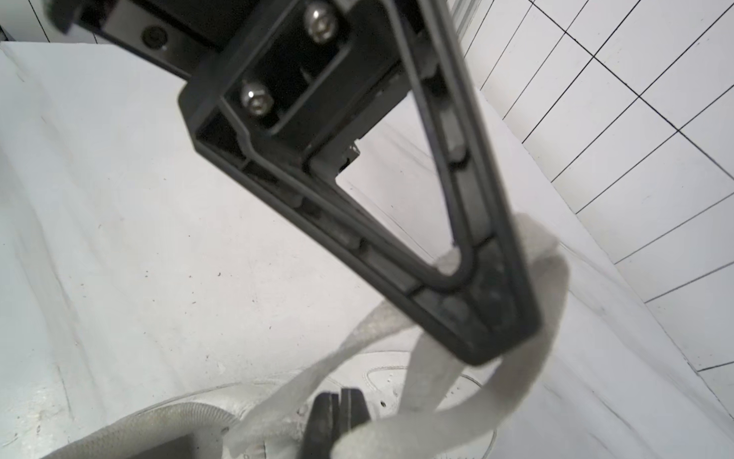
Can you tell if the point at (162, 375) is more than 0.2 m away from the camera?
yes
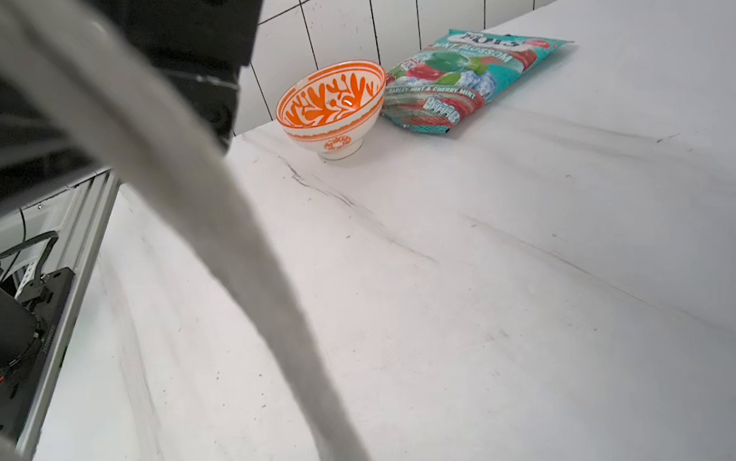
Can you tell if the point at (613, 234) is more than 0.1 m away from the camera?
yes
